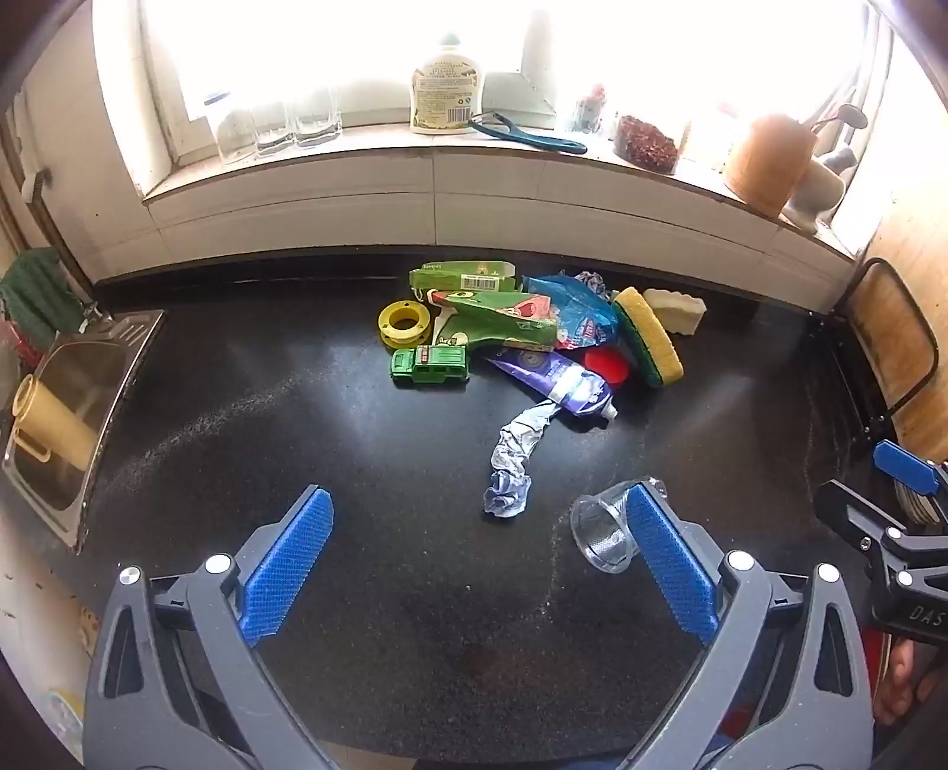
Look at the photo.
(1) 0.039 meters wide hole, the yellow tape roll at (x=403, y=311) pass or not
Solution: no
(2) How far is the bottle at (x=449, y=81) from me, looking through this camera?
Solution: 0.269 meters
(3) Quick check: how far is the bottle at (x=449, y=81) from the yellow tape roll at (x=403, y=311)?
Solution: 0.258 meters
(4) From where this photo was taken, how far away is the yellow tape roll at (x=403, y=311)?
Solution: 0.390 meters
